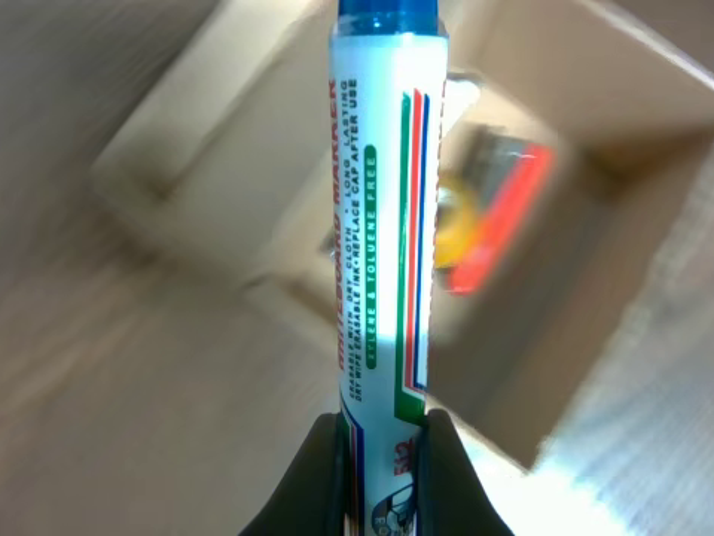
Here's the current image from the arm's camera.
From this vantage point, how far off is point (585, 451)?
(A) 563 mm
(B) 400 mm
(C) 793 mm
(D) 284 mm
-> D
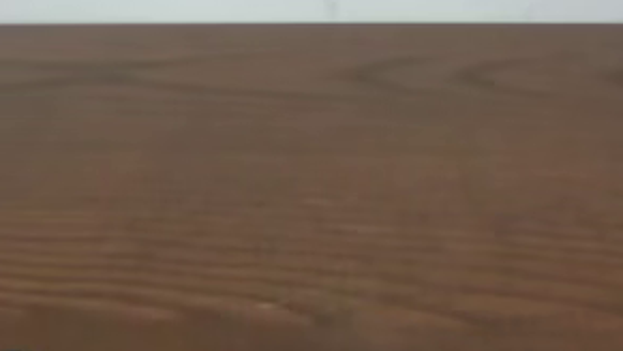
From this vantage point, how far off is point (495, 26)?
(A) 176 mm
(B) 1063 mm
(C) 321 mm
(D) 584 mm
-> D
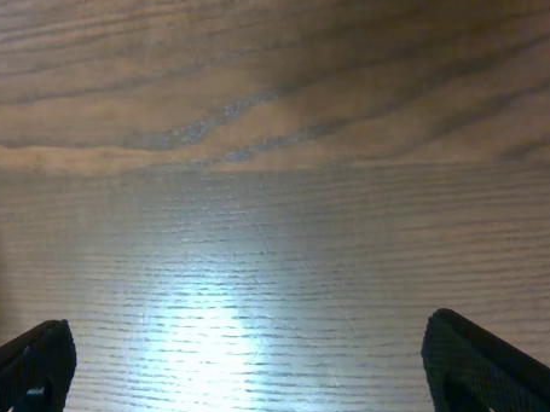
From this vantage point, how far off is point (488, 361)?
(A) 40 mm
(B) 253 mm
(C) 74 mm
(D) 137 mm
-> C
